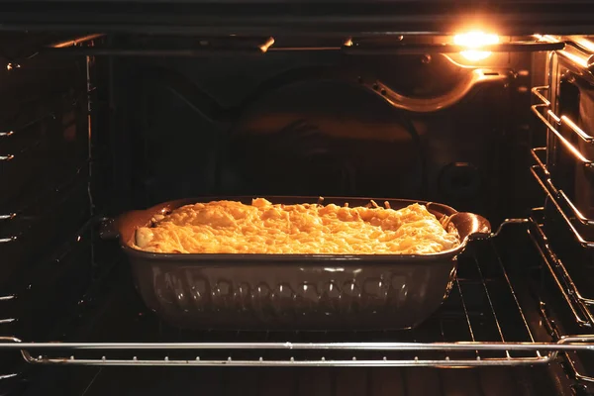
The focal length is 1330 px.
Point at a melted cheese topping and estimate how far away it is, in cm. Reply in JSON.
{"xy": [294, 231], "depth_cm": 121.9}
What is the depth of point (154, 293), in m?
1.140
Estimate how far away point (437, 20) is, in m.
1.003
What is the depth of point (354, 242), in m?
1.185
